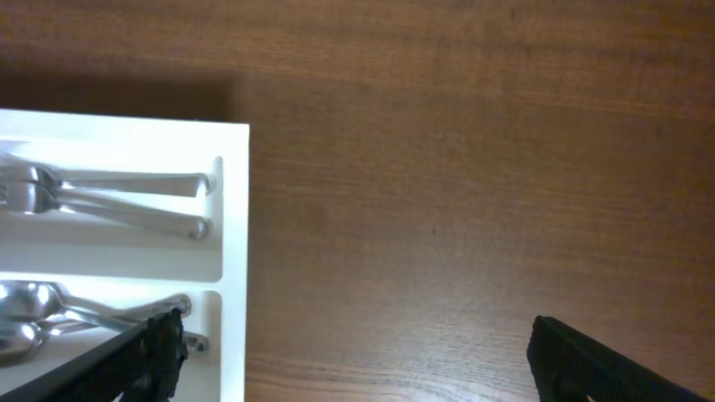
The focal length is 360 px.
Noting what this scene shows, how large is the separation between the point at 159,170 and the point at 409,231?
21.9 cm

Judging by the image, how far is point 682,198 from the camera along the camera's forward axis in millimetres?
313

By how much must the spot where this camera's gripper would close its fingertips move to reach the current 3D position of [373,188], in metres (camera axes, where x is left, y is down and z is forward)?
(-0.017, -0.045, 0.216)

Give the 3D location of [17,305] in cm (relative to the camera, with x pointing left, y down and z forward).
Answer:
(28.3, 8.9, 30.2)

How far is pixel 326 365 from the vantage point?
323 millimetres

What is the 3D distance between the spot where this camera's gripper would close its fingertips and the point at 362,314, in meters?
0.23

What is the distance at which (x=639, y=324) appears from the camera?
1.057 ft

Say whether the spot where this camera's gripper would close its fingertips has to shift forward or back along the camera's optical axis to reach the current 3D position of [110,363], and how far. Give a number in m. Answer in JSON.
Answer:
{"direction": "back", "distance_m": 0.027}

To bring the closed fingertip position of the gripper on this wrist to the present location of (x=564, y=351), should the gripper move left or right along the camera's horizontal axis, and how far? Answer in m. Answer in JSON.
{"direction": "right", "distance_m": 0.046}

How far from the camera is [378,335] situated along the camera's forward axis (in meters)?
0.32

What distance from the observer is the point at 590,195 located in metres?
0.31

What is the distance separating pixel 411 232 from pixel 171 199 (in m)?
0.21

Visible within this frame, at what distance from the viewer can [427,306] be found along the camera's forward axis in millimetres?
319

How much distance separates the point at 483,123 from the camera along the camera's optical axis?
307mm

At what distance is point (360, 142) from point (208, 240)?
0.504ft

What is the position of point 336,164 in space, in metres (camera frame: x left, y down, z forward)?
(0.015, -0.030, 0.308)

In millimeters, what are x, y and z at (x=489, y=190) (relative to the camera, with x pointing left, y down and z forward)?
(-117, -8, 311)

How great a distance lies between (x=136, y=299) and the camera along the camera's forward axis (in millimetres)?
316

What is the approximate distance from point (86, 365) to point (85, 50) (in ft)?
1.08

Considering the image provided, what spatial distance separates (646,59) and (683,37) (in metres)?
0.03

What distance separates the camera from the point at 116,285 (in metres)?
0.32

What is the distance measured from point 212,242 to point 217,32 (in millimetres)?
175
